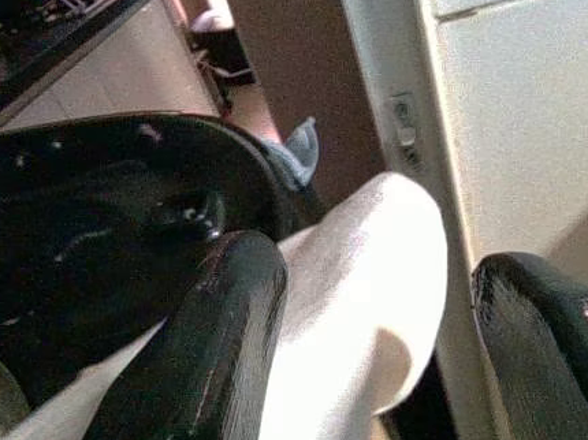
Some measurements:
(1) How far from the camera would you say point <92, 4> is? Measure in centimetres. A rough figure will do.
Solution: 119 centimetres
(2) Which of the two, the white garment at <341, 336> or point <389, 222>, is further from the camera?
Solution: Point <389, 222>
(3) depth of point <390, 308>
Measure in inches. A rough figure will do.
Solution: 5 inches
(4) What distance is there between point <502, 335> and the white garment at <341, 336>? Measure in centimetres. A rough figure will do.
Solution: 4 centimetres
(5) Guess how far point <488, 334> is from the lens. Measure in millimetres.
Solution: 97 millimetres
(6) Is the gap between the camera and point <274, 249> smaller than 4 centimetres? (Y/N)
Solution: N
